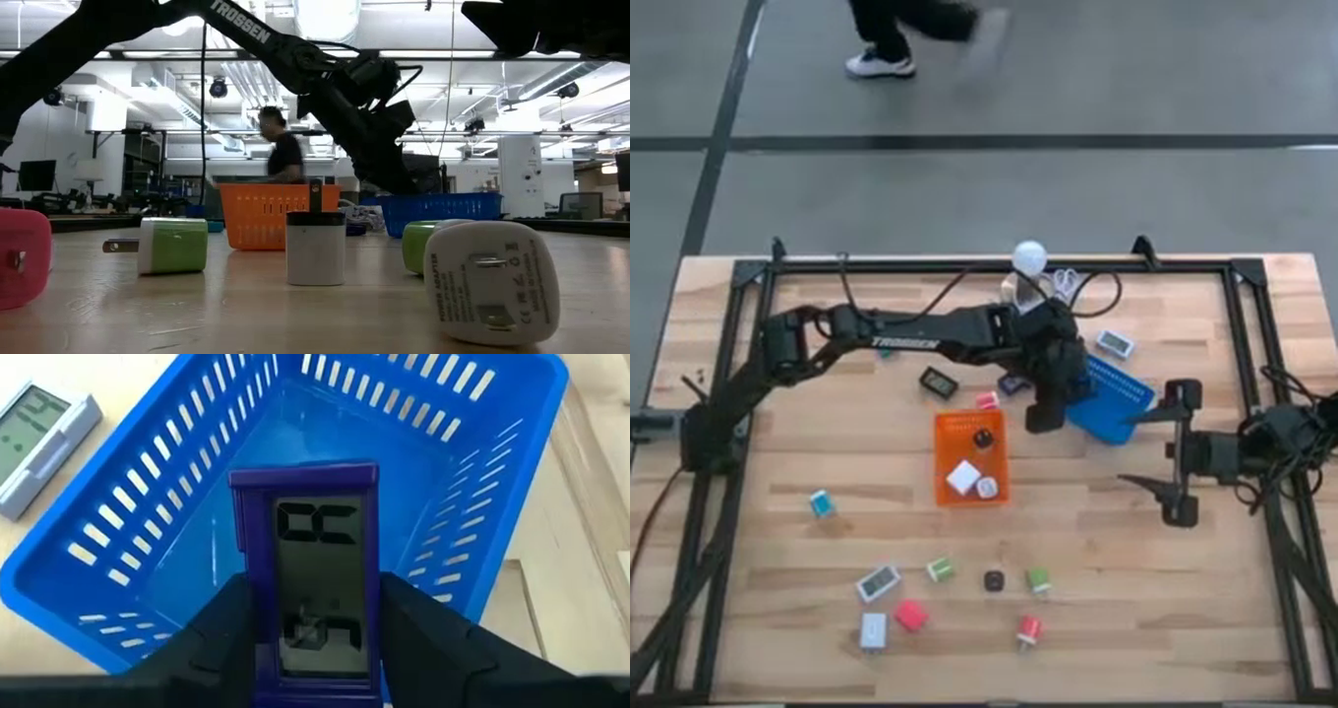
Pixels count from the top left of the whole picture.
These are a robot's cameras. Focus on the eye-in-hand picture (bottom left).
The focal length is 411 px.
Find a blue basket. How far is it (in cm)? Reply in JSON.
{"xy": [167, 500], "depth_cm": 15.3}
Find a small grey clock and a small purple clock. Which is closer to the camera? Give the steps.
Small grey clock: pixel (24, 442), depth ≈ 16.8 cm
Small purple clock: pixel (315, 590), depth ≈ 9.3 cm
Compare the depths: 9.3 < 16.8
Closer to the camera: small purple clock
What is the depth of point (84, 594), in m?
0.125
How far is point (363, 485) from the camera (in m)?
0.083
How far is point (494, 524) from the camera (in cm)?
11.9
